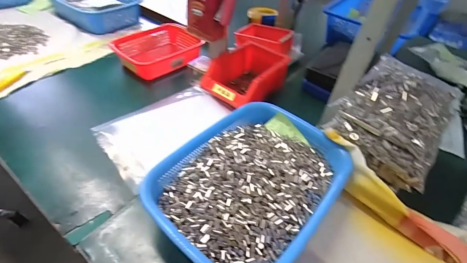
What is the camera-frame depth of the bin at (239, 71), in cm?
59.6
